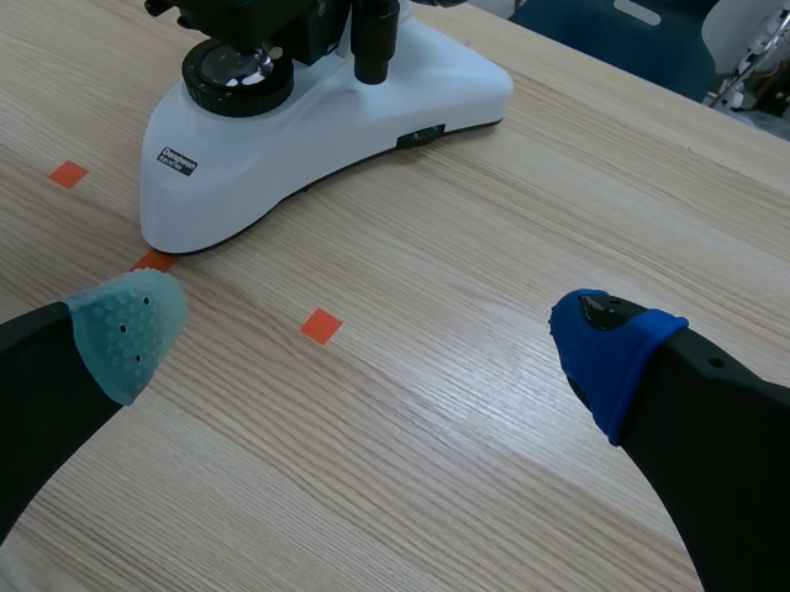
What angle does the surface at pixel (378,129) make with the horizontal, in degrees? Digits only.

83

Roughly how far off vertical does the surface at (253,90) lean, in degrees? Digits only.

77

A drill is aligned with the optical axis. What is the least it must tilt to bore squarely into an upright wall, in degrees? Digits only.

61

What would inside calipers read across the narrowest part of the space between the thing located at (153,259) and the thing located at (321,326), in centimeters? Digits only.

9.6

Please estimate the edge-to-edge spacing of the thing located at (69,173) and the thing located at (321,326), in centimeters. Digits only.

19.6

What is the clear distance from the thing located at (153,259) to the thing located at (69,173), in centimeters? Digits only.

8.3

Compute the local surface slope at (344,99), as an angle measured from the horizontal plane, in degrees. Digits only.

42

